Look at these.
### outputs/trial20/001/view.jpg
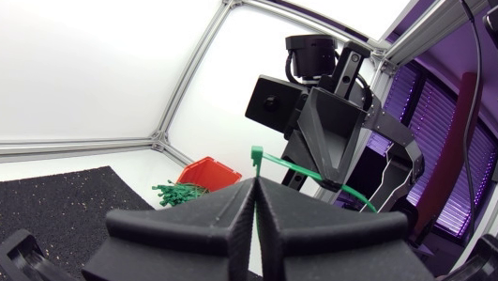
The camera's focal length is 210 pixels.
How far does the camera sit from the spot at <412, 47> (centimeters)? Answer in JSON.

{"estimate_cm": 47.1}

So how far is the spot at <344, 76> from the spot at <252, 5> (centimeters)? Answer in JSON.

{"estimate_cm": 83.3}

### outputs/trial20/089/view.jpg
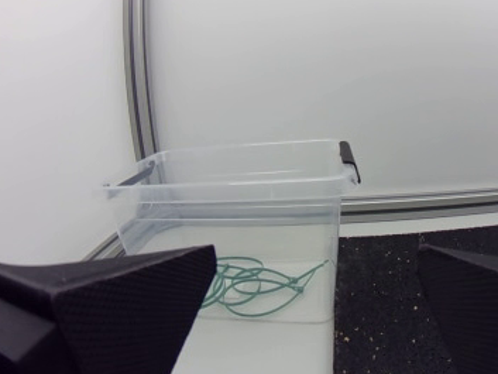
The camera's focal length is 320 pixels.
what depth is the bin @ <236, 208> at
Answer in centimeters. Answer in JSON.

{"estimate_cm": 28.7}

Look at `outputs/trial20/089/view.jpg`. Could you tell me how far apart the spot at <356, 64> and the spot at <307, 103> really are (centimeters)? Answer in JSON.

{"estimate_cm": 11.6}

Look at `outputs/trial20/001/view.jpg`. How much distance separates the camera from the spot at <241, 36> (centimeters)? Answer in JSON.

{"estimate_cm": 82.2}

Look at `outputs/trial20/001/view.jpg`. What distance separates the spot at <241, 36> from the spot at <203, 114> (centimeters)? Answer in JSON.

{"estimate_cm": 37.4}

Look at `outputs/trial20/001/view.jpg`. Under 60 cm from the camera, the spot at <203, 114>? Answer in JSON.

{"estimate": false}

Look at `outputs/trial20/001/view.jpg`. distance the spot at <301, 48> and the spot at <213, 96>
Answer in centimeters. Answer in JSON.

{"estimate_cm": 66.9}

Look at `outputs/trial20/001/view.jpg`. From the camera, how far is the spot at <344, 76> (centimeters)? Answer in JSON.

{"estimate_cm": 15.6}

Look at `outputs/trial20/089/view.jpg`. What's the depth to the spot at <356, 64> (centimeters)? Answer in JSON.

{"estimate_cm": 51.4}

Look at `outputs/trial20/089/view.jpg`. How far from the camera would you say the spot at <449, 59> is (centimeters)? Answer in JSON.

{"estimate_cm": 46.4}

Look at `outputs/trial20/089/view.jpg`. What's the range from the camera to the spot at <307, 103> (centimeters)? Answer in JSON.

{"estimate_cm": 56.0}

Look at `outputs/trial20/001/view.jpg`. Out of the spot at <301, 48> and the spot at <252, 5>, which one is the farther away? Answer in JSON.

{"estimate": "spot at <252, 5>"}

